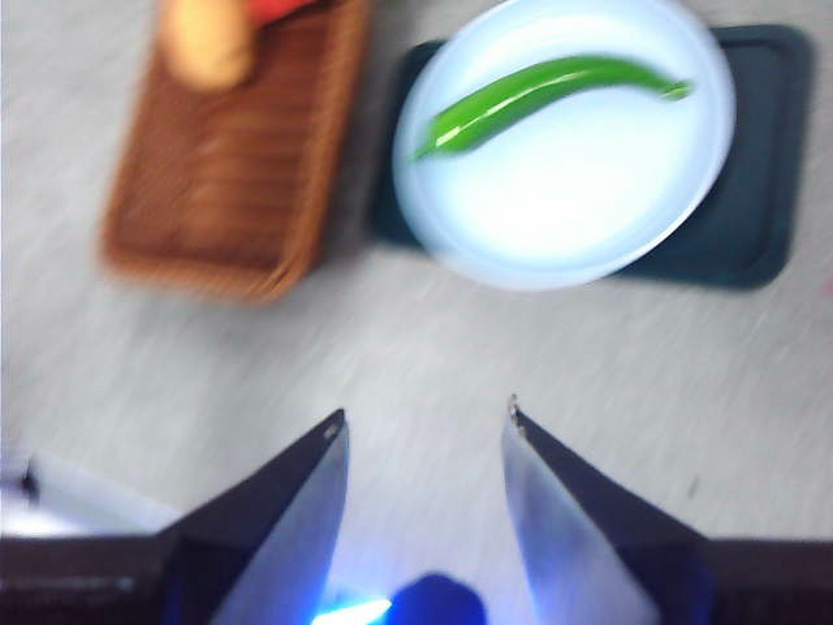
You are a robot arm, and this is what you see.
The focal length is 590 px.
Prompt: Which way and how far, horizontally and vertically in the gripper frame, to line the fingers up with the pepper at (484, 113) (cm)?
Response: right: 3.7 cm and up: 5.3 cm

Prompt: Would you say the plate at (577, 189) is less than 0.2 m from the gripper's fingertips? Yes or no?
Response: no

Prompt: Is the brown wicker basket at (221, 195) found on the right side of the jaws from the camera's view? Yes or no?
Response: no

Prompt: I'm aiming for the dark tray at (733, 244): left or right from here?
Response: right

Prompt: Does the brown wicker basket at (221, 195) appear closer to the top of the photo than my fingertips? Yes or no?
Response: yes

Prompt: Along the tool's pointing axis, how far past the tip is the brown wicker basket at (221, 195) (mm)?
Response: 377 mm

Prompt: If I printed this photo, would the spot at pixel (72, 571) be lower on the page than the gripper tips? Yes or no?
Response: yes

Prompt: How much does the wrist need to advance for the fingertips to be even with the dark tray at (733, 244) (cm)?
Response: 22.4 cm

